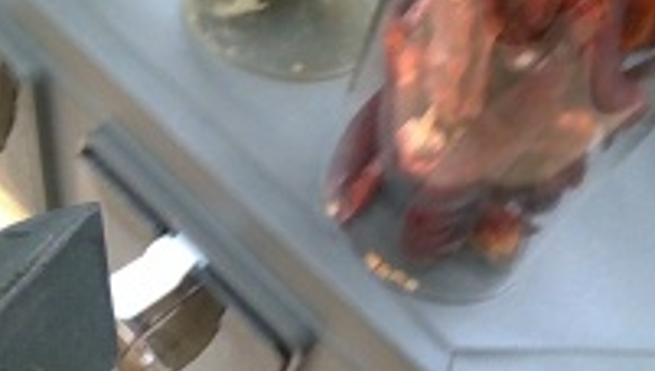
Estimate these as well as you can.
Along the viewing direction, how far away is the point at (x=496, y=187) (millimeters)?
146 mm
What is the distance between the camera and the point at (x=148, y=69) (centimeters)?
18.0 cm
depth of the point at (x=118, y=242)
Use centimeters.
21.3 cm
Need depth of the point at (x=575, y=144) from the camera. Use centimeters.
13.6 cm
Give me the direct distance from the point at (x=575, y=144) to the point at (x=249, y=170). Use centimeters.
7.4 cm
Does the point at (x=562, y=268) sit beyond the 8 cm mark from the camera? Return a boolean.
true
